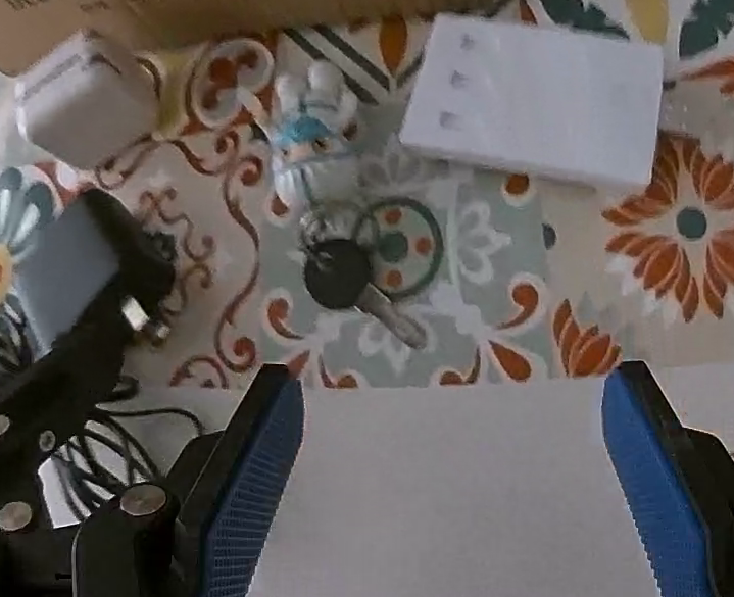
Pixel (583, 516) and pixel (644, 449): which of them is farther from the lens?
pixel (583, 516)
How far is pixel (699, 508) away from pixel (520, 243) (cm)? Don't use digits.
twelve centimetres
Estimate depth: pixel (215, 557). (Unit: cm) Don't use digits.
eight centimetres
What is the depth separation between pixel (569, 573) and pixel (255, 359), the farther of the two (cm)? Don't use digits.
four centimetres
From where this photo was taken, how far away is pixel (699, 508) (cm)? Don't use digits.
seven centimetres
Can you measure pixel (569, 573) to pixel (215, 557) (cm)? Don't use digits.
twelve centimetres
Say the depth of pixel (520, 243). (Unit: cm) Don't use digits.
eighteen centimetres
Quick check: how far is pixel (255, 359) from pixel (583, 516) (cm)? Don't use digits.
eleven centimetres
